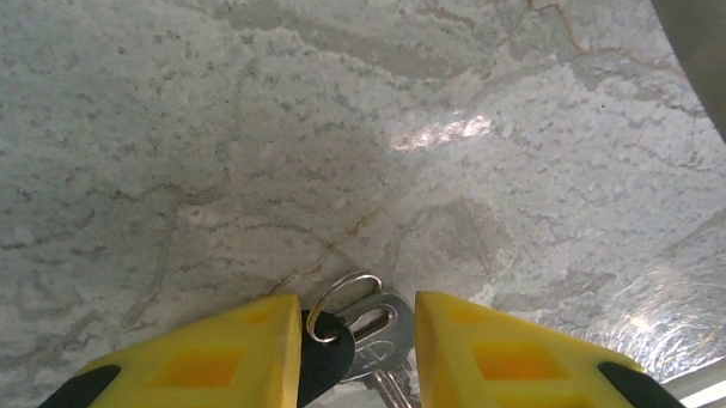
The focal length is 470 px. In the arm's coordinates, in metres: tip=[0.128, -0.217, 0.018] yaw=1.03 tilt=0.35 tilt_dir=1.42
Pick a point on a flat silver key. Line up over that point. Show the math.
Flat silver key: pixel (385, 322)
Where the gripper would land: (344, 295)
Offset right in the image ≈ 0.010 m
Offset up in the image ≈ -0.009 m
Image right, in the arm's axes = (cos(yaw), sin(yaw)) = (cos(1.03), sin(1.03)) = (0.515, 0.857)
Image up, in the arm's axes = (-sin(yaw), cos(yaw)) = (-0.857, 0.515)
Move = offset right × image right + offset up × image up = 0.010 × (0.515, 0.857) + (-0.009) × (-0.857, 0.515) = (0.013, 0.004) m
Target = tip + move = (0.128, -0.217) + (0.013, 0.004) = (0.141, -0.213) m
Distance to move = √(0.013² + 0.004²) = 0.014 m
Lined up before the move (within 0.02 m)? 0.014 < 0.02, so yes
